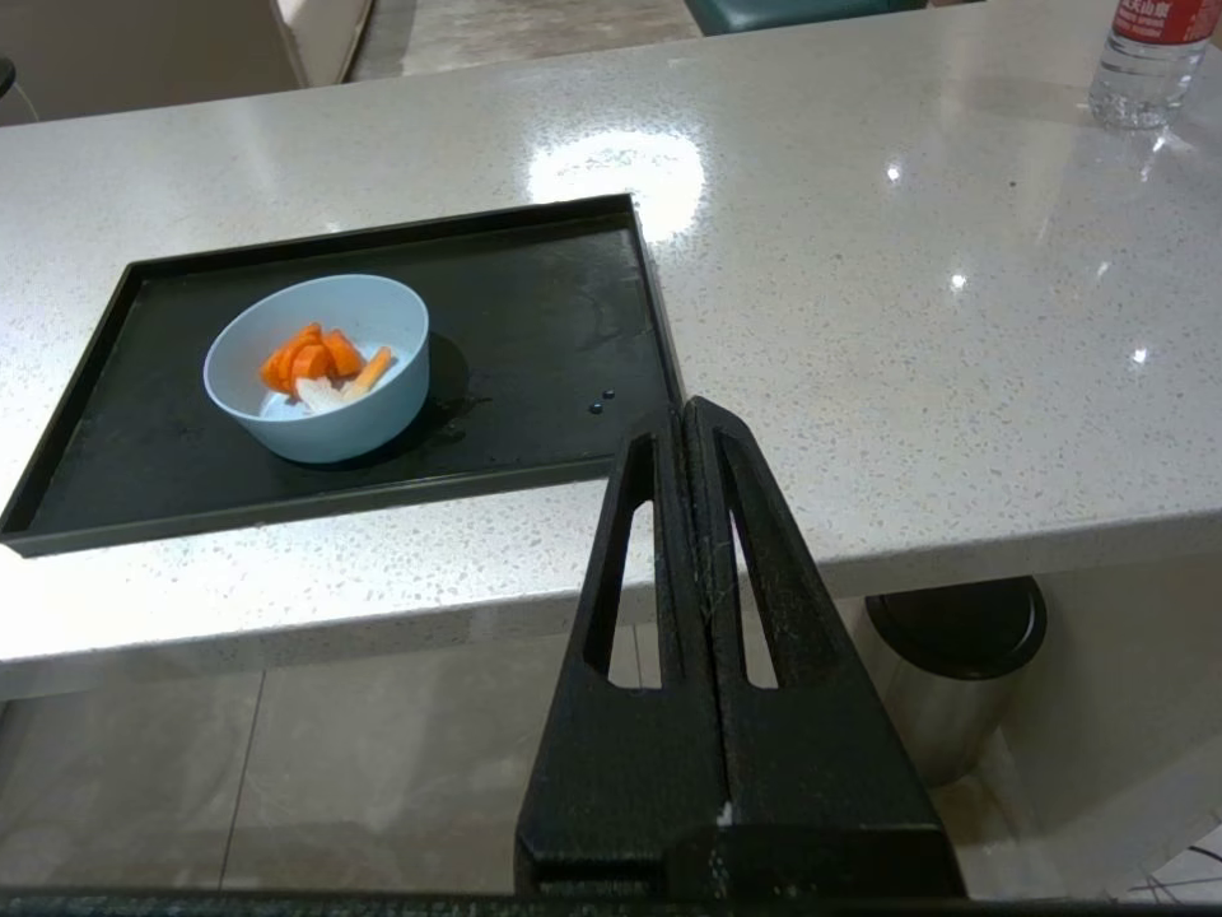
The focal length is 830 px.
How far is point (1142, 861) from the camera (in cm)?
85.6
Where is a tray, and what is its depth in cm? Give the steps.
Pixel: (148, 469)
Edges: (52, 414), (664, 328)
Size in pixels = √((664 − 52)² + (414 − 328)²) = 618 px
Actual size ≈ 34.9 cm
Distance from the camera = focal length × actual size ÷ size in pixels = 830 × 34.9 ÷ 618 = 46.9 cm
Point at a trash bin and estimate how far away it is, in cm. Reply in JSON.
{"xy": [962, 632], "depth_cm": 93.5}
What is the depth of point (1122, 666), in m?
0.848
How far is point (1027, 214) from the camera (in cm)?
54.7
